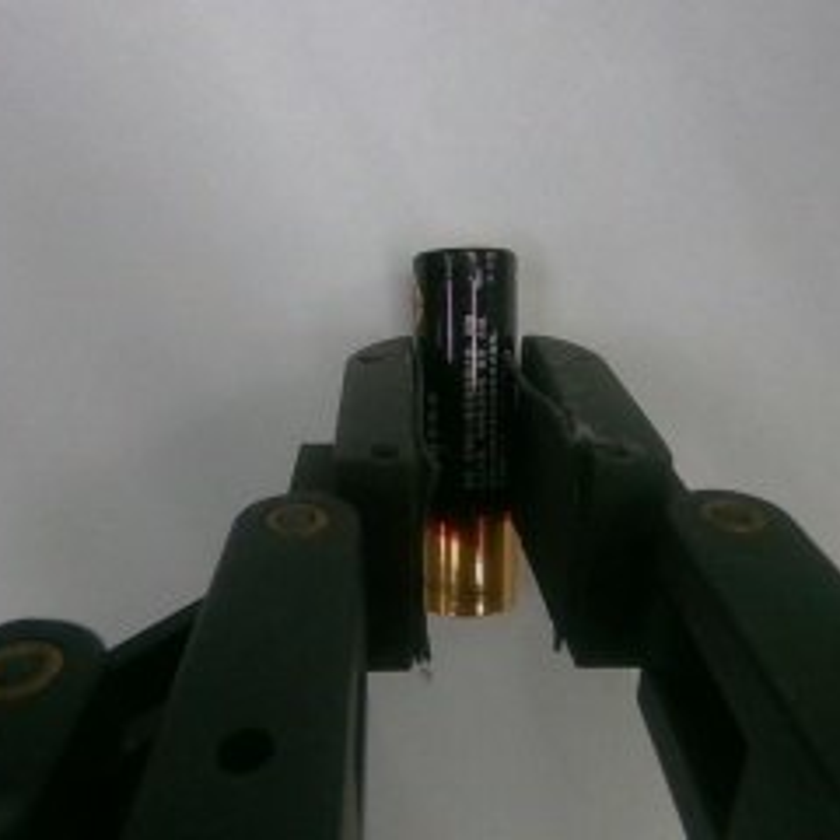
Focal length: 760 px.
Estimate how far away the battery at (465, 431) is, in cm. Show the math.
Physical span ≈ 4.5 cm
Endpoints: (465, 250), (465, 614)
Span in pixels = 614 − 250 = 364 px
Depth = focal length × physical span ÷ span in pixels = 760 × 4.5 ÷ 364 = 9.4 cm
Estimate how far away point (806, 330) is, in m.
0.11
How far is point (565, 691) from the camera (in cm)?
11.7
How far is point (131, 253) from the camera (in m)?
0.11
